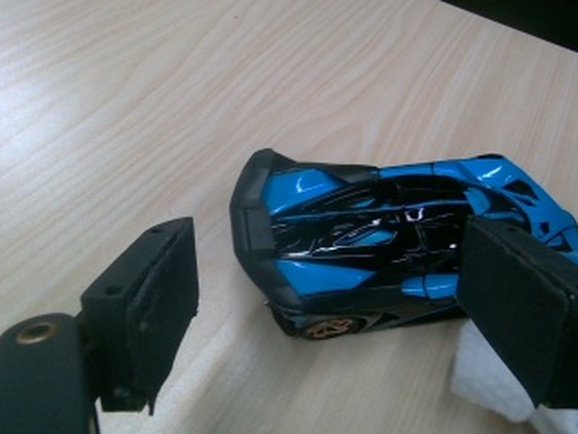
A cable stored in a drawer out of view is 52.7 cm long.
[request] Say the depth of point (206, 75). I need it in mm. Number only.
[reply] 231
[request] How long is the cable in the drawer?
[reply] The cable is 52.7 cm long.
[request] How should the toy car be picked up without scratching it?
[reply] Grip it gently by its sides and lift it straight up, rather than dragging it.
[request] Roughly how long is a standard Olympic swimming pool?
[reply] 50 metres
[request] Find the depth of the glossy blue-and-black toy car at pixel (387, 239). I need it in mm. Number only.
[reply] 137
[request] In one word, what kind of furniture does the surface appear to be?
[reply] Table
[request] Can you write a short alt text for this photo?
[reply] A toy sports car sits between the dark jaws of a gripper.
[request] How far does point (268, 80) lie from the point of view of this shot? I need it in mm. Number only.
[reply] 234
